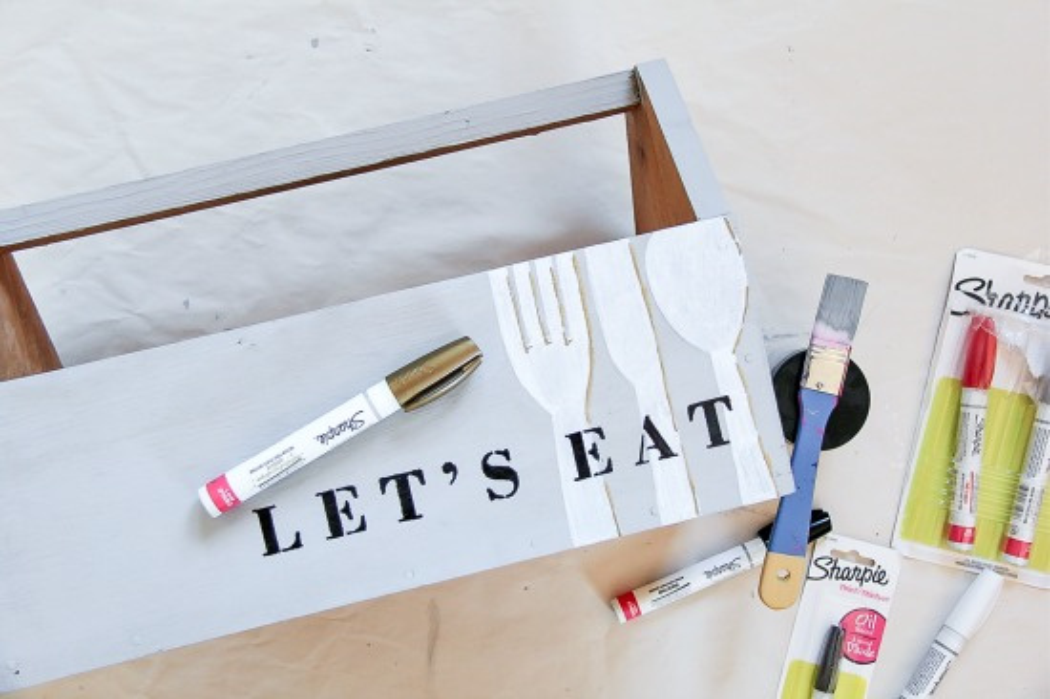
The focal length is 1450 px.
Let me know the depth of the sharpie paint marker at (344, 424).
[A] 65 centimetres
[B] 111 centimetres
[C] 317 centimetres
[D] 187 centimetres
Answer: [A] 65 centimetres
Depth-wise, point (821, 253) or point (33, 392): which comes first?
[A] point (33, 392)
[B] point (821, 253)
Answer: [A] point (33, 392)
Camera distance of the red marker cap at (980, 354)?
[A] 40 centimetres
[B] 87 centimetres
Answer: [B] 87 centimetres
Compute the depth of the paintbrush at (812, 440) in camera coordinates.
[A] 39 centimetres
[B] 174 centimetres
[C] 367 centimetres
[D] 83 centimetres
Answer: [D] 83 centimetres
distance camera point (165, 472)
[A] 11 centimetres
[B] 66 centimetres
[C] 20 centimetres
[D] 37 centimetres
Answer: [B] 66 centimetres
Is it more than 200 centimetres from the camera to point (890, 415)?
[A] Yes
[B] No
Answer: [B] No
